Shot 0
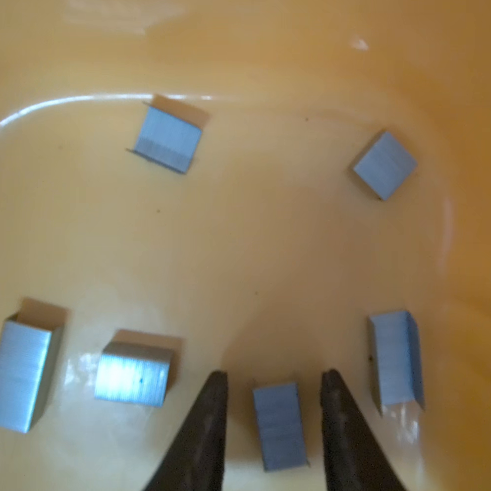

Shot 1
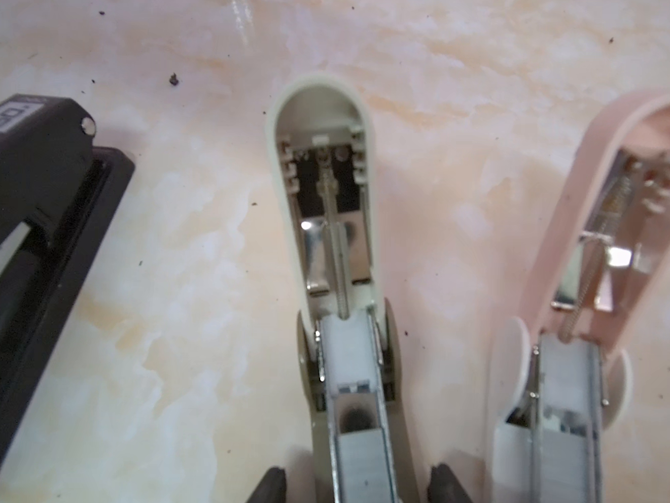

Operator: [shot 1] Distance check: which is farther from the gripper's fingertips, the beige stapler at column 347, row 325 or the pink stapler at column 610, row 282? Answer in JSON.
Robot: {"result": "pink stapler"}
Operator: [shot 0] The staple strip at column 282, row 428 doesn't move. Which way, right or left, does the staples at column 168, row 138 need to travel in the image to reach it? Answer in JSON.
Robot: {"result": "right"}
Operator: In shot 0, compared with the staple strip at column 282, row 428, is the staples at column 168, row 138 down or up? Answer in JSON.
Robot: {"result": "up"}
